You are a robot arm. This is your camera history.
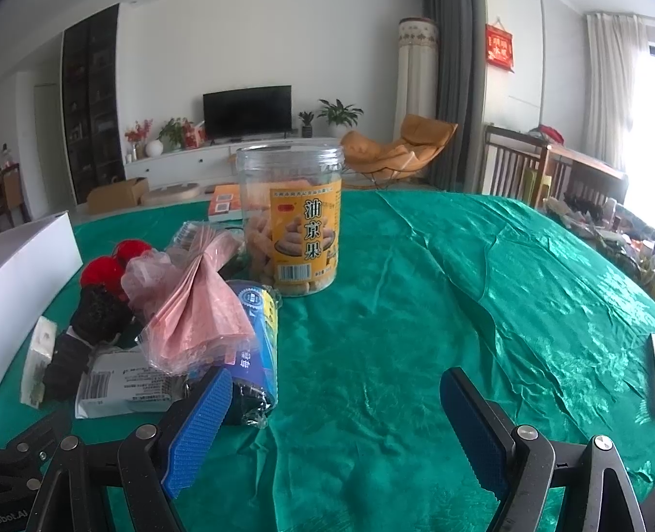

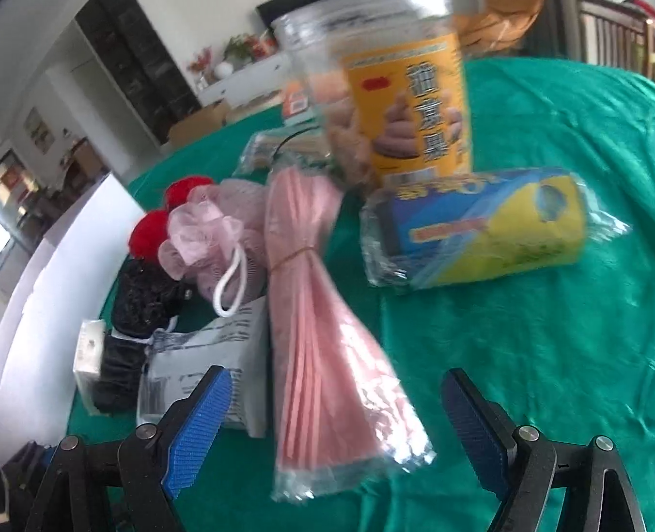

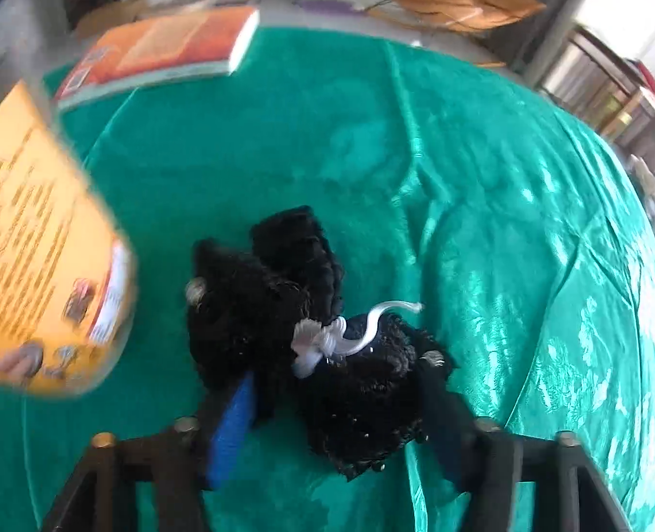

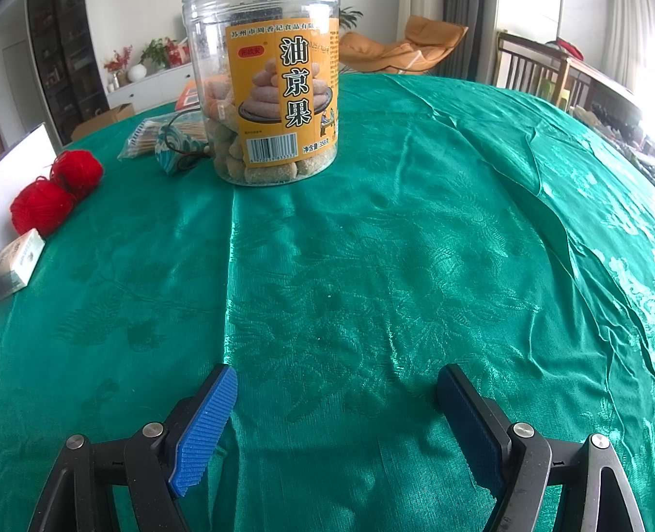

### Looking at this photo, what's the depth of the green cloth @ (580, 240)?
That's 0.17 metres.

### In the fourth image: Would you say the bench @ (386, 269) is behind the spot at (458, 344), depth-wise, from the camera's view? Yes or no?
yes

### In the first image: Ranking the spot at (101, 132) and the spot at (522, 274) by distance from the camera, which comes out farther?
The spot at (101, 132), by depth.

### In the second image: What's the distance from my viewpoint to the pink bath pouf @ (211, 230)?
The camera is 0.18 metres from the pink bath pouf @ (211, 230).

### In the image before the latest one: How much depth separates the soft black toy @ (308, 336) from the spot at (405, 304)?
About 0.04 metres further away.

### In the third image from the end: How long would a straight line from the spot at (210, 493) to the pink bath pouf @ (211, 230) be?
roughly 0.16 metres

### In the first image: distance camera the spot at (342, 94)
Looks like 2.69 metres.

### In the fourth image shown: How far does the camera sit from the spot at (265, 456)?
0.10 metres, roughly.

